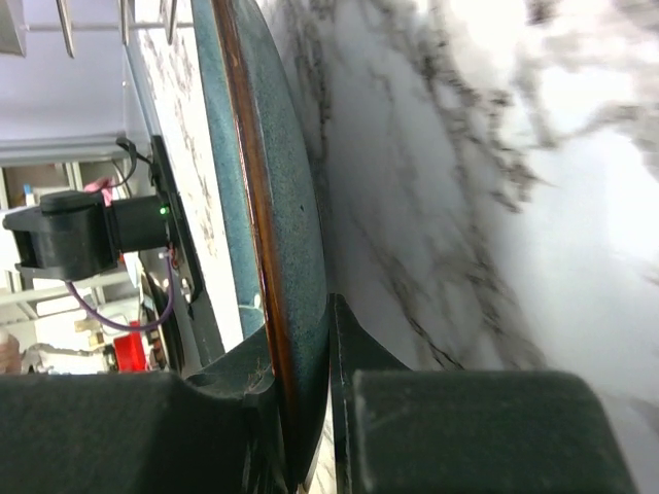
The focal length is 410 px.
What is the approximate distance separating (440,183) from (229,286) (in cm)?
25.7

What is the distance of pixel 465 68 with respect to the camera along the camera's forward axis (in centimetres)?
10.3

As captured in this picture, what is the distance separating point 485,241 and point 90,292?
241.1cm

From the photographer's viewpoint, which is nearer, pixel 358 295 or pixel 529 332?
pixel 529 332

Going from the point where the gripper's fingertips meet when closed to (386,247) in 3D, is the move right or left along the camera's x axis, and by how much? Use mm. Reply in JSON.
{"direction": "right", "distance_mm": 26}

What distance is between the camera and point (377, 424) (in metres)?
0.031

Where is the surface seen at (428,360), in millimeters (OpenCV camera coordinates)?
(33, 38, 138)

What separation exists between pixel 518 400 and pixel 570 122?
0.074 m

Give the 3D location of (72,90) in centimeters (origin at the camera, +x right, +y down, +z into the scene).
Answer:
(-40.2, -24.6, 61.9)

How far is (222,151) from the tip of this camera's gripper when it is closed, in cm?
11.6

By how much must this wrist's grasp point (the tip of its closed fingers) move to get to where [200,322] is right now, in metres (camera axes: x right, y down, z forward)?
(-0.148, 0.066, 0.323)

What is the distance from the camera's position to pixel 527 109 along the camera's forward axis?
0.301ft

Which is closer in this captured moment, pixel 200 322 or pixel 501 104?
pixel 501 104

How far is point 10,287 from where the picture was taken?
73.05 inches

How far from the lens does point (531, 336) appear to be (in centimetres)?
10.2

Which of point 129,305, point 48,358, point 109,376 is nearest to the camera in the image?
point 109,376

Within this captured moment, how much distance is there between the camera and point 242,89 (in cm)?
7.9

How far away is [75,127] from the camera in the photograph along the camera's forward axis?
0.695 m

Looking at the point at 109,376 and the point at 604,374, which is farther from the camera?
the point at 604,374

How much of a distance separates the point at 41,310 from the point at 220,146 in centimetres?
246.7

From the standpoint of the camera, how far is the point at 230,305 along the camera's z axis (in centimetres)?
35.2

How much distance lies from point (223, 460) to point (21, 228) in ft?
1.447

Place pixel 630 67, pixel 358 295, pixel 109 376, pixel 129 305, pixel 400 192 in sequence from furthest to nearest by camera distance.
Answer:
pixel 129 305
pixel 358 295
pixel 400 192
pixel 630 67
pixel 109 376

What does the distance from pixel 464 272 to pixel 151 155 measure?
0.477 meters

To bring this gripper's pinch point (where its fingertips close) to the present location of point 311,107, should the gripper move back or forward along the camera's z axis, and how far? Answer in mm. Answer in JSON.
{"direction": "forward", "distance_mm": 23}

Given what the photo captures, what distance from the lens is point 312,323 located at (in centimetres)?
9.9

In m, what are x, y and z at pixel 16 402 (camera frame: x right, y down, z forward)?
(-0.026, 0.013, 0.033)
